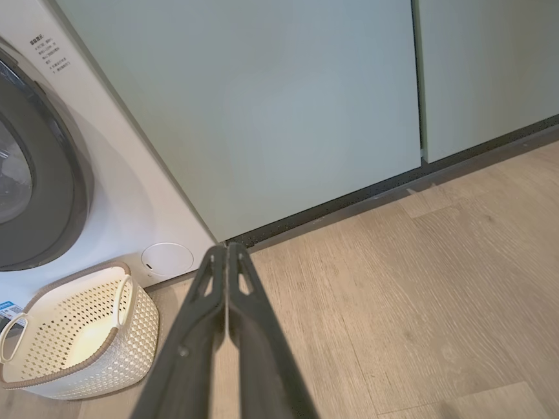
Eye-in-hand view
Given pixel column 366, row 406 and pixel column 86, row 243, the farther one from the lens is pixel column 86, row 243.
Depth comparison of pixel column 79, row 105 and the basket at pixel column 127, row 356: the farther is the basket at pixel column 127, row 356.
The estimated depth of pixel column 320, row 293 from the camera is 577 mm.
Pixel column 311, row 215 lies at roughly 650 mm from the camera.
Between the basket at pixel column 127, row 356 and pixel column 86, row 243, the distance is 232 mm.
From where the picture was taken, pixel column 82, row 30 is about 350 mm away.
Pixel column 152, row 30 has a depth from the camera of 372 mm.
